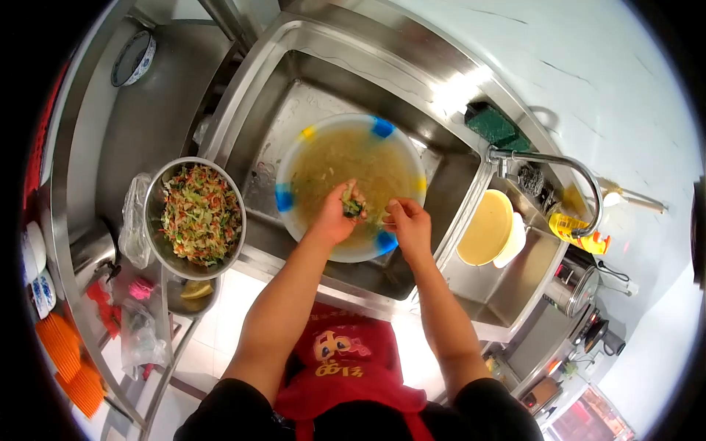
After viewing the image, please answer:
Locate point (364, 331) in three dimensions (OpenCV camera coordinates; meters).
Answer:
(-0.002, 0.256, 0.546)

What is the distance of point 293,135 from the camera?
0.554 metres

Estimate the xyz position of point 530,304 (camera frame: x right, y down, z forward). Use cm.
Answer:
(65.2, 28.4, 68.6)

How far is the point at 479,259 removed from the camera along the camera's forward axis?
29.81 inches

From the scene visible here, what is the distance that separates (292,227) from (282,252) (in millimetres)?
65

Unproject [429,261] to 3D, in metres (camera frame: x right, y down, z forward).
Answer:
(0.115, 0.052, 0.390)

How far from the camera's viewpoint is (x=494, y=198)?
24.05 inches

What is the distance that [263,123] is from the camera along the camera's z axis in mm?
492

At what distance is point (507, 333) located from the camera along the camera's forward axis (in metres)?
0.682

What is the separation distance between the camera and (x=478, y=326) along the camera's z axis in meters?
0.643

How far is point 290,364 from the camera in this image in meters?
0.423

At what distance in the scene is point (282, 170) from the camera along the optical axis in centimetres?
48.1

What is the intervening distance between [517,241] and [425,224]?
1.969 ft

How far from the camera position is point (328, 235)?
0.391 metres

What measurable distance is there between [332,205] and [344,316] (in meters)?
0.355

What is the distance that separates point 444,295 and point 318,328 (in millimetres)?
338
